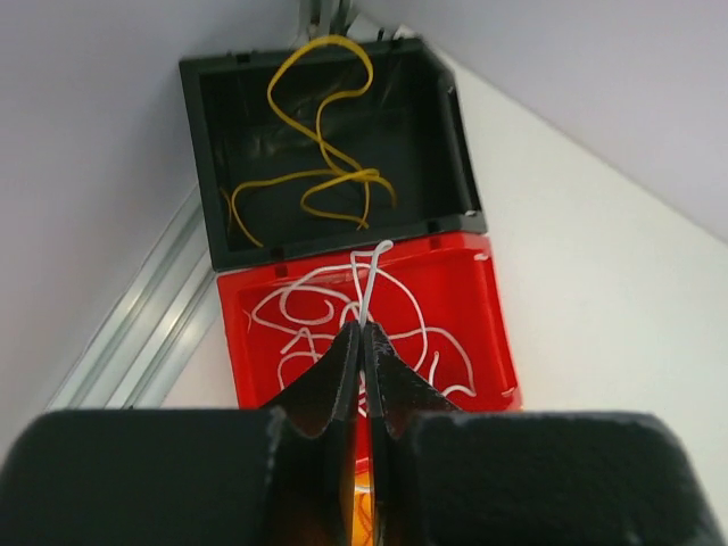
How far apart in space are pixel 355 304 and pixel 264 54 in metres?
0.165

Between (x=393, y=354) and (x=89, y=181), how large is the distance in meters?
0.199

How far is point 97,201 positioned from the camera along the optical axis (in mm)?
242

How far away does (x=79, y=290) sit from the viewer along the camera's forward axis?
10.68 inches

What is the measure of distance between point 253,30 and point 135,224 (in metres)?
0.153

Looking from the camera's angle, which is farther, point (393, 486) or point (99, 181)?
point (99, 181)

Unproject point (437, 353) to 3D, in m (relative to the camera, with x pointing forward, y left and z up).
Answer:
(0.325, -0.051, -0.053)

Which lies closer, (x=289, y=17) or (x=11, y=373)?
(x=11, y=373)

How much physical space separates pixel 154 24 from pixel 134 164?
81mm

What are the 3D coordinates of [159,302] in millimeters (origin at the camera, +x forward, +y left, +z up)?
(324, 151, -16)

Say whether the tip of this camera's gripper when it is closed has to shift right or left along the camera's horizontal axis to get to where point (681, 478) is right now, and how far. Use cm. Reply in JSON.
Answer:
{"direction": "right", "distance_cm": 2.3}

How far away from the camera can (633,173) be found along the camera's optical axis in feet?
1.190

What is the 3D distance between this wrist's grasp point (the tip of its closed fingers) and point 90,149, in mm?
167

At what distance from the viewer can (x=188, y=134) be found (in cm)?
29.8

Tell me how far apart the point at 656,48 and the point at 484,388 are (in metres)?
0.232

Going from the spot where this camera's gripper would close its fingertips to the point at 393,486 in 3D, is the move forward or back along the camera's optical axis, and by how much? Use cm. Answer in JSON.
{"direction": "back", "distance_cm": 9.8}

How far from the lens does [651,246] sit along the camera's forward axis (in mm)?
369

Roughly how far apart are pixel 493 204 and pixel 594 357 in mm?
146

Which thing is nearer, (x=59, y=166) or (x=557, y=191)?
(x=59, y=166)

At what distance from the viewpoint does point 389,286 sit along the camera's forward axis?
1.072 feet

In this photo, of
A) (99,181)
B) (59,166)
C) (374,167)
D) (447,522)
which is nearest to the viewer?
(447,522)

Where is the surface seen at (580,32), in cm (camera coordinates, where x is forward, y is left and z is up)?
(27.3, -13.3, 15.3)

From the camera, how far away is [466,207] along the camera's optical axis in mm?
297

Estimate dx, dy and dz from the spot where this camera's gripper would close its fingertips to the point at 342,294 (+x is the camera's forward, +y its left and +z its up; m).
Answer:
(0.158, 0.015, 0.008)

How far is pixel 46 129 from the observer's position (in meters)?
0.179

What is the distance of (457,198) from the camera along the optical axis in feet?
0.988

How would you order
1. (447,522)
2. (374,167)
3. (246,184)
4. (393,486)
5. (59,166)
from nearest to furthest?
1. (447,522)
2. (393,486)
3. (59,166)
4. (246,184)
5. (374,167)
